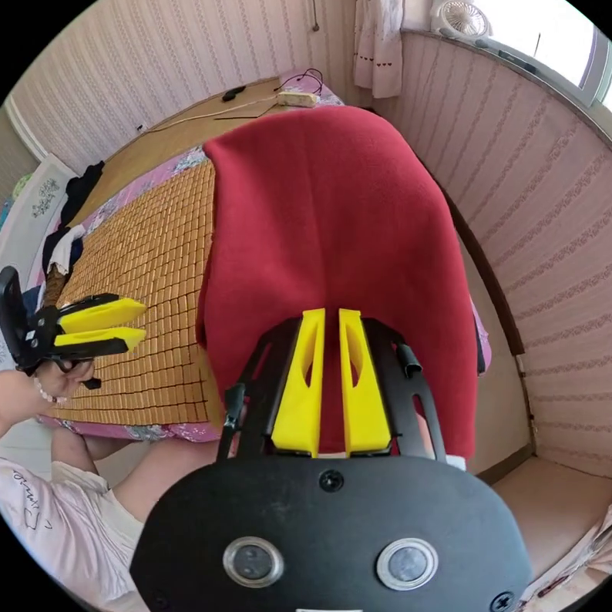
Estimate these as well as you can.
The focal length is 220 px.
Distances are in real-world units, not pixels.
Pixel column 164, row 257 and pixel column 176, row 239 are 5.9 centimetres apart.
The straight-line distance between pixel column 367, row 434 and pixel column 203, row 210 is 64.6 centimetres.
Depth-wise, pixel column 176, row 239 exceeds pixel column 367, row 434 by 46.5 centimetres.
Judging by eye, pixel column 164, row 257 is 50.9 centimetres from the camera.
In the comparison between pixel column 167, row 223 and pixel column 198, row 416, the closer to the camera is pixel column 198, row 416.
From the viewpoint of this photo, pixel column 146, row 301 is 47.2 centimetres away.
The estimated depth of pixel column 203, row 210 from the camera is 53.8 centimetres.
